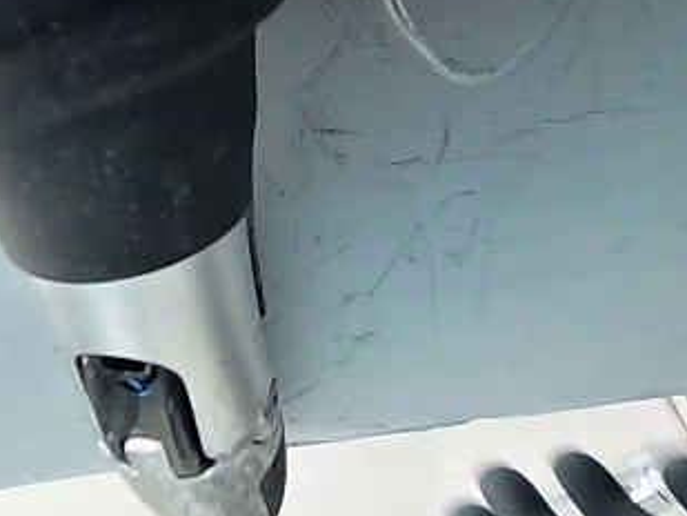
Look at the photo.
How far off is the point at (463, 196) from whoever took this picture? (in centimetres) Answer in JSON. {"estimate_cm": 9.1}
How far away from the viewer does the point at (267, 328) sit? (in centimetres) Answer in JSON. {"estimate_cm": 9.2}
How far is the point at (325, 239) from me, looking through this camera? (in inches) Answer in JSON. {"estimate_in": 3.5}
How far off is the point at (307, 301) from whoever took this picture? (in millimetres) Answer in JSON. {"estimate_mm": 91}
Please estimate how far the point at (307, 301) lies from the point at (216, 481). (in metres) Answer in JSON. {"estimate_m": 0.025}
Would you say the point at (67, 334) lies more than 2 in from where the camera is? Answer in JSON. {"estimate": true}
